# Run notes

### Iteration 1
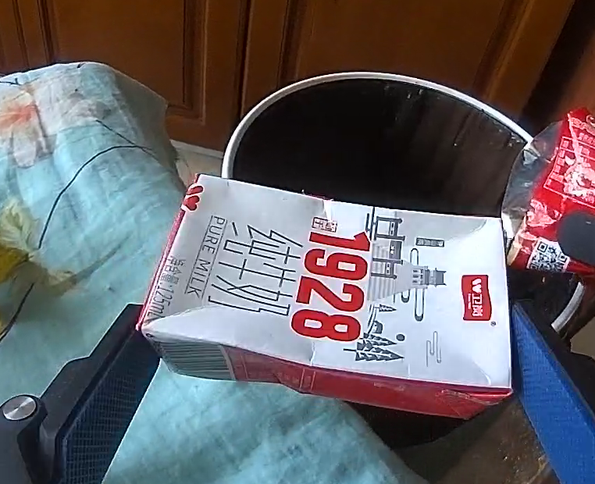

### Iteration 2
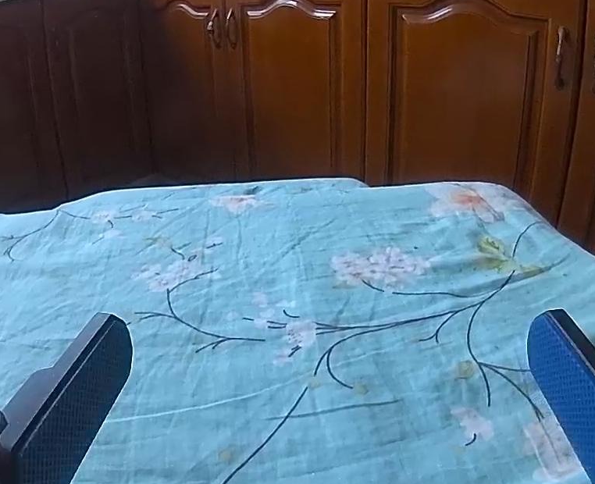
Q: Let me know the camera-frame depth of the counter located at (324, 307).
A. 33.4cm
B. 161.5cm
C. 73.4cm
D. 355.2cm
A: A
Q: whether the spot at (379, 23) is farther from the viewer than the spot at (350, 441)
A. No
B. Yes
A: B
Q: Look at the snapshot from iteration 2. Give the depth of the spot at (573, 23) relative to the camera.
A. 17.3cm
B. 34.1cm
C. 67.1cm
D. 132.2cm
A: C
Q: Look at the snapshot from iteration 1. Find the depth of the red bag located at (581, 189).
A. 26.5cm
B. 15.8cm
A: B
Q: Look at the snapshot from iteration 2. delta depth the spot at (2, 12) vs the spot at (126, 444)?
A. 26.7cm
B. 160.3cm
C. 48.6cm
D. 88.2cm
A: D
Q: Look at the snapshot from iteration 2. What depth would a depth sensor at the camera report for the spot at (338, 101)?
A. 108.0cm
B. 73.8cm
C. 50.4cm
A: A
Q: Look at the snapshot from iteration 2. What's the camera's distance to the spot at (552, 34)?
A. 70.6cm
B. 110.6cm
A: A
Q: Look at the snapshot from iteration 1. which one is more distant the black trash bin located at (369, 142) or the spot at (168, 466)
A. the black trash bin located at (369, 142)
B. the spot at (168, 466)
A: A
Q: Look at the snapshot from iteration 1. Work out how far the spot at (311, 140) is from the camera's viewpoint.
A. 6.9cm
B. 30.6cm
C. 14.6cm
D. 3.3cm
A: B
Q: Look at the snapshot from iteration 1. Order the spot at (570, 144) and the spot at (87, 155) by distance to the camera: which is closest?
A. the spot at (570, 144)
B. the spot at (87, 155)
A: A
